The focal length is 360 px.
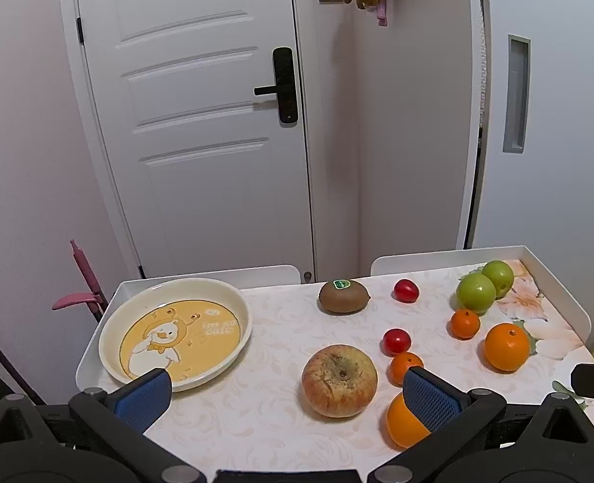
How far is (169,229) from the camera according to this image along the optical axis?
1.378 m

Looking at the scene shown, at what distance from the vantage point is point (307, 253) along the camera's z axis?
1479mm

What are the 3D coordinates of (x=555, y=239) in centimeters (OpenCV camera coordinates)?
(52.2, -2.2, 59.6)

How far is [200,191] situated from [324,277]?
63.3 cm

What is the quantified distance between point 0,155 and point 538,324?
117.0 centimetres

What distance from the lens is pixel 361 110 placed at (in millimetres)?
1155

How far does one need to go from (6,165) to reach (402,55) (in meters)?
0.998

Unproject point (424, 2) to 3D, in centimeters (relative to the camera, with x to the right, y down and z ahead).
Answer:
(22.9, -44.2, 52.0)

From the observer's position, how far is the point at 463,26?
427 millimetres

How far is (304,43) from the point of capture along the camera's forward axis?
42.57 inches

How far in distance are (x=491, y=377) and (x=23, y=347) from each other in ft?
3.274

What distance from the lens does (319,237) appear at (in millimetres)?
1448

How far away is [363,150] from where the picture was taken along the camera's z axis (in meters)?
1.204

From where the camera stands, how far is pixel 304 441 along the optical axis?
29.7 cm

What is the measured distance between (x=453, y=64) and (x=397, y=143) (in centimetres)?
36.0

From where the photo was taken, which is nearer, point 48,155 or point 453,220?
point 453,220

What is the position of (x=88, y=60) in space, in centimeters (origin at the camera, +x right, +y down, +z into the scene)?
(-72.9, -68.1, 102.3)

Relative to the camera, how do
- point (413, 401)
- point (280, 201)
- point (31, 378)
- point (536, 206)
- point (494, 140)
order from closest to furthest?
point (413, 401)
point (494, 140)
point (536, 206)
point (31, 378)
point (280, 201)

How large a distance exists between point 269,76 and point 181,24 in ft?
1.187

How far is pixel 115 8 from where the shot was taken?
951 millimetres

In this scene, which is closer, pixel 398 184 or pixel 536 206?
pixel 536 206

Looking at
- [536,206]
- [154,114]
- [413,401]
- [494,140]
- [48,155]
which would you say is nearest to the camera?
[413,401]

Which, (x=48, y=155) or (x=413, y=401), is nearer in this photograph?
(x=413, y=401)
